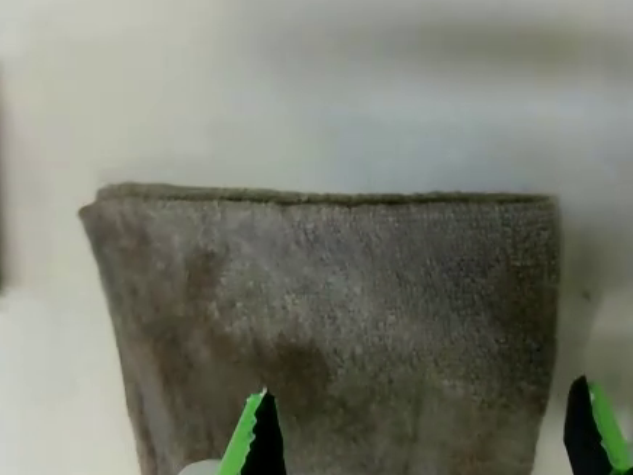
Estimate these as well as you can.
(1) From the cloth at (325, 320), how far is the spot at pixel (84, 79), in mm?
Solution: 126 mm
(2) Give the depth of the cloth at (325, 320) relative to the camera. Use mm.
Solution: 161 mm
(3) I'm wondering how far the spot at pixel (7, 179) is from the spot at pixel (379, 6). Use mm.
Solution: 171 mm
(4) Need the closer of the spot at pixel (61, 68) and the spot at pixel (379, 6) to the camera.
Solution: the spot at pixel (379, 6)
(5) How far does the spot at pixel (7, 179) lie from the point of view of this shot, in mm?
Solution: 206 mm
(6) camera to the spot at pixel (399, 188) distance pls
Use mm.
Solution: 153 mm
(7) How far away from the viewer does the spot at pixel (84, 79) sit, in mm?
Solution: 181 mm
